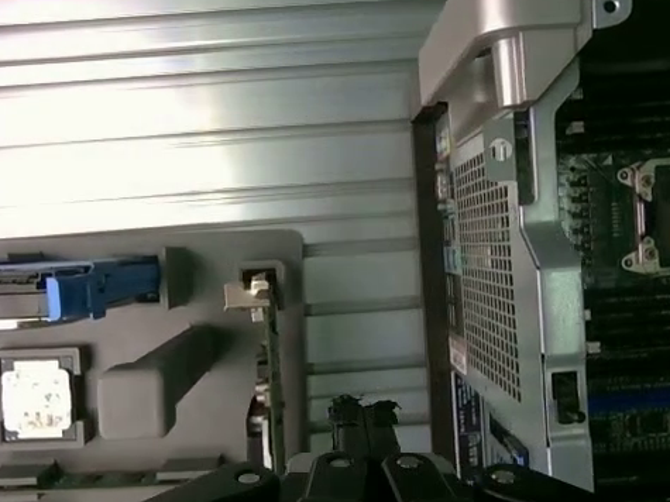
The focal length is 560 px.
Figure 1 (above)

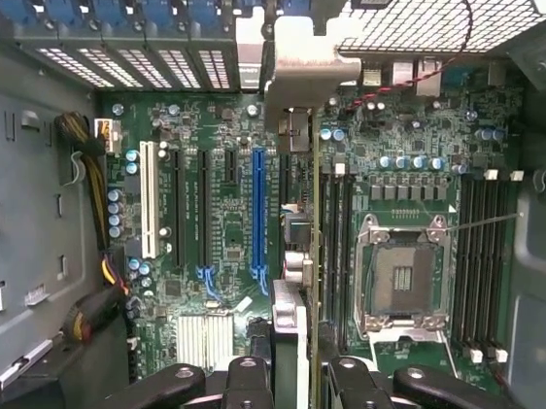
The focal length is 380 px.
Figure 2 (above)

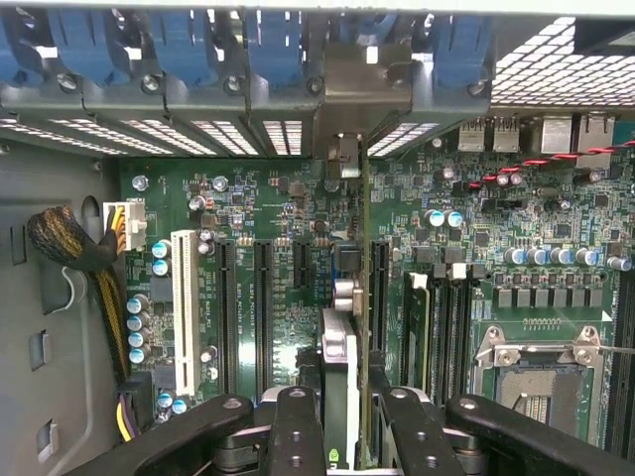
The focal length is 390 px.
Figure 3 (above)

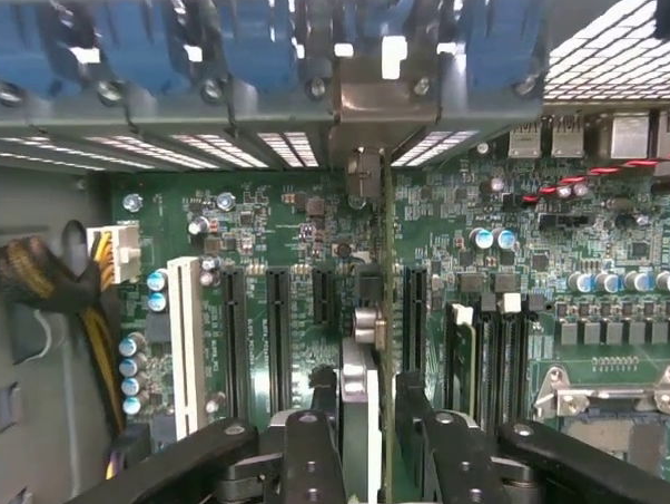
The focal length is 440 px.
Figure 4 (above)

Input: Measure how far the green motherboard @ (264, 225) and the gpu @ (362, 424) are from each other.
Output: My estimate is 103 millimetres.
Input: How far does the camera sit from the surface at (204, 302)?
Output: 201 millimetres, roughly.
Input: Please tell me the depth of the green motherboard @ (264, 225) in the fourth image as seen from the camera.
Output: About 198 millimetres from the camera.
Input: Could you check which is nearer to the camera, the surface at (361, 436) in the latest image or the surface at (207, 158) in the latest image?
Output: The surface at (361, 436) in the latest image is nearer the lens.
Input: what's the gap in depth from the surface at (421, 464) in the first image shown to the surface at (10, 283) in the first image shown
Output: Estimated 104 millimetres.
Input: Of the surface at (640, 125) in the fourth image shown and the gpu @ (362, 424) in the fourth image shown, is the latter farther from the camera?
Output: no
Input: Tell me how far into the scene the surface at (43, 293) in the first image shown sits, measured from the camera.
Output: Somewhere near 215 millimetres.
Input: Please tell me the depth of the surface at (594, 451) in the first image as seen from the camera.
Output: Roughly 360 millimetres.
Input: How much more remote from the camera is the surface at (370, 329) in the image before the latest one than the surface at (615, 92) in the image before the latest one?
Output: Looks like 59 millimetres.
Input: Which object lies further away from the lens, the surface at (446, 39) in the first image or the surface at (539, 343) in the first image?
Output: the surface at (446, 39) in the first image
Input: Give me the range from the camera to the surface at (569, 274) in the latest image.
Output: I'd say 199 millimetres.
